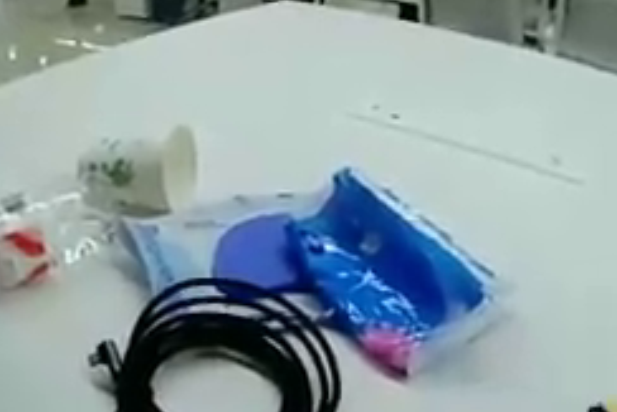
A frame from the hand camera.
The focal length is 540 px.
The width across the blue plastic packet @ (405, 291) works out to 8.6cm.
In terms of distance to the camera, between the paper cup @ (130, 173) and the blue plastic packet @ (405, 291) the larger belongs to the paper cup.
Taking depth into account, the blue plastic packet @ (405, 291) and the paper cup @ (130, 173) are 22.2cm apart.
